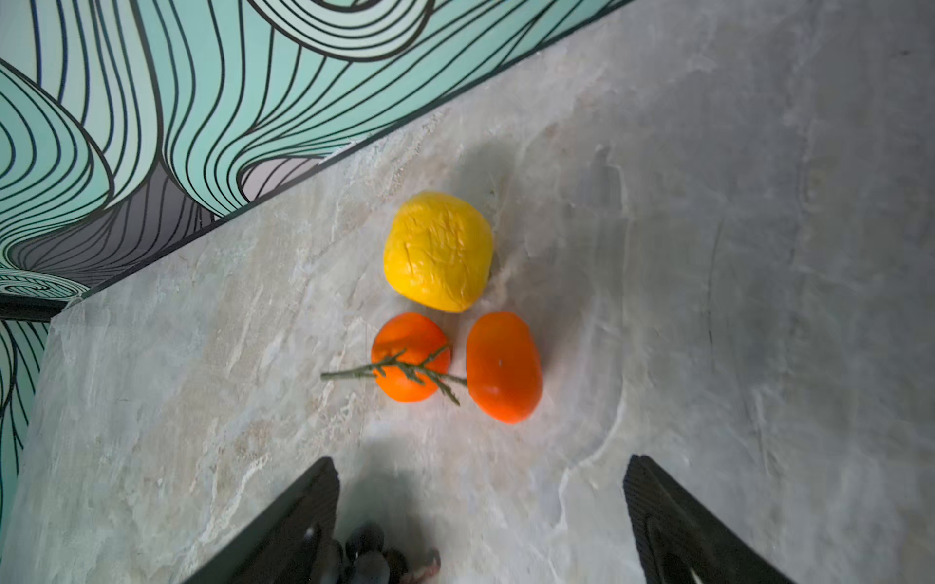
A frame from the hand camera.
> How wide does the lemon at column 439, row 242 measure? Round it. Don't use digits.
five centimetres
> Please report the distance between the lens and the lemon at column 439, row 242. Round it. Don't use digits.
fourteen centimetres
